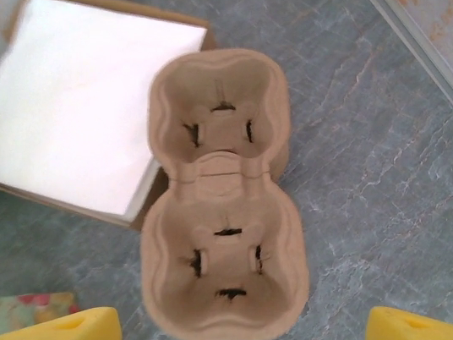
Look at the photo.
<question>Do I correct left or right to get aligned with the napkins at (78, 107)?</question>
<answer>Left.</answer>
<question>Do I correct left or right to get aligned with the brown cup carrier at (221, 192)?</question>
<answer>Left.</answer>
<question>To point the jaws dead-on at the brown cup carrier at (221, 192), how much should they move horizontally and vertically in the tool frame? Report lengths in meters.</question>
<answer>Left 0.014 m; down 0.023 m.</answer>
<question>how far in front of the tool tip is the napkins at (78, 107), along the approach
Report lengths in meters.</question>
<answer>0.252 m.</answer>
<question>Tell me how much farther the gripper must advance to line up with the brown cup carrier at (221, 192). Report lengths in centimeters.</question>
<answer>13.6 cm.</answer>
